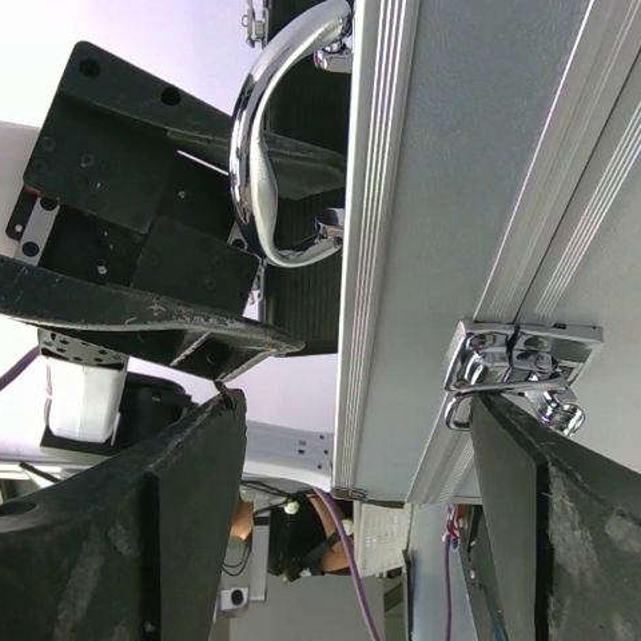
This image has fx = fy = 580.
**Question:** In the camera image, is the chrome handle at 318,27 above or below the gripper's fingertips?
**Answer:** above

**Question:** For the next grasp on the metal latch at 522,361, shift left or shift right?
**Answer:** right

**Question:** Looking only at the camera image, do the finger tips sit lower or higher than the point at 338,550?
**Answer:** higher

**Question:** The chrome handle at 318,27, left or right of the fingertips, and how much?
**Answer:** 1.1 centimeters to the left

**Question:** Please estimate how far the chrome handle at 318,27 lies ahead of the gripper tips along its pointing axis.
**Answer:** 7.8 centimeters

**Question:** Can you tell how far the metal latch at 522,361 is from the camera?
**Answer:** 14.4 centimeters

